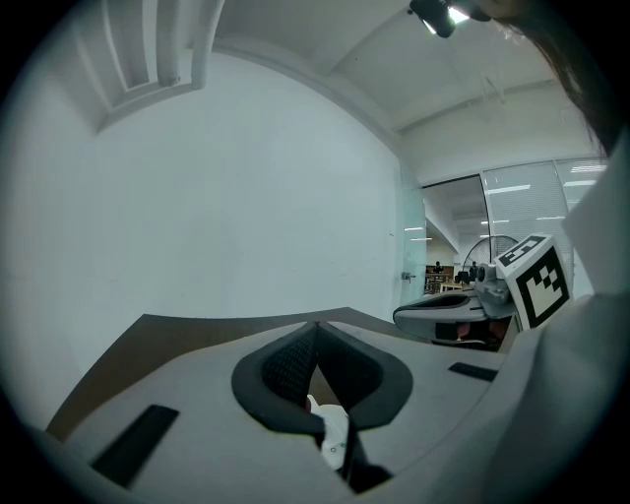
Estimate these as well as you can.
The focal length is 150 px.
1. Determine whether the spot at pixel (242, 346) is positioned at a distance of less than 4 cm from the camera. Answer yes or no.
No.
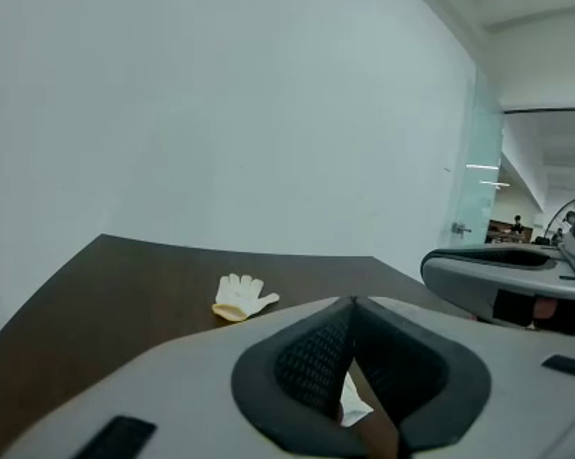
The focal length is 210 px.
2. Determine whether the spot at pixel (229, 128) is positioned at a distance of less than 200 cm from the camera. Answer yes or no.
Yes.
